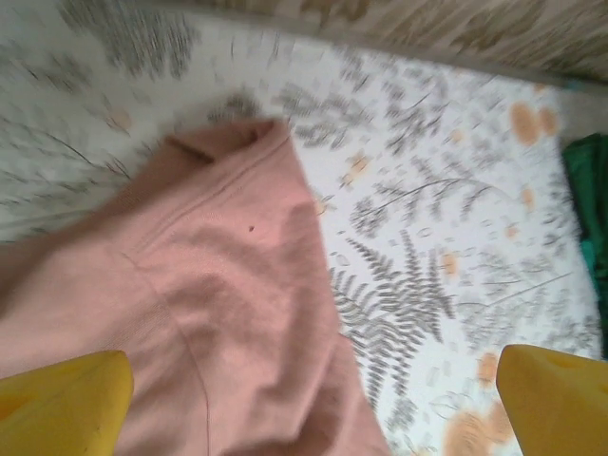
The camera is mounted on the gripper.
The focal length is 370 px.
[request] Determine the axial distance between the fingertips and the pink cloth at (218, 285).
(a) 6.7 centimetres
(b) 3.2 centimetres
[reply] a
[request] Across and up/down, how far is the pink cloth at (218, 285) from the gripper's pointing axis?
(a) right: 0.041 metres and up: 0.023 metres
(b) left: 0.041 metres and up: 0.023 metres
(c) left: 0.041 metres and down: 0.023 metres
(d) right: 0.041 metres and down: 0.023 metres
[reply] c
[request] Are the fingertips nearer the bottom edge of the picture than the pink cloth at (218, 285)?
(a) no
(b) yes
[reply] b
